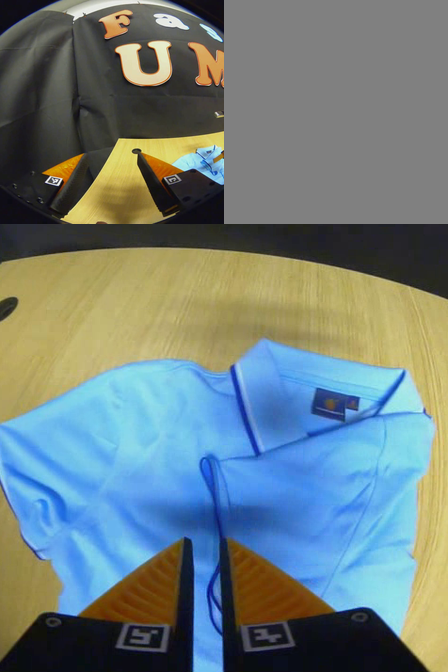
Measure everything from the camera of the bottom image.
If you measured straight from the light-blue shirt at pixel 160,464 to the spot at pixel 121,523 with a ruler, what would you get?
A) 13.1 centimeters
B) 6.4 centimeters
B
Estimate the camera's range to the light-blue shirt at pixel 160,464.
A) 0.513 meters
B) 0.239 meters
B
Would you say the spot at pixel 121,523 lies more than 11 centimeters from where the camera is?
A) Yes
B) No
A
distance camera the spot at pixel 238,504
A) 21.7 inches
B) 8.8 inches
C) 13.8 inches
B
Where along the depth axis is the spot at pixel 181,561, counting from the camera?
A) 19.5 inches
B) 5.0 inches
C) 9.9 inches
B
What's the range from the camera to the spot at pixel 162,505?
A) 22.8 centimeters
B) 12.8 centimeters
A
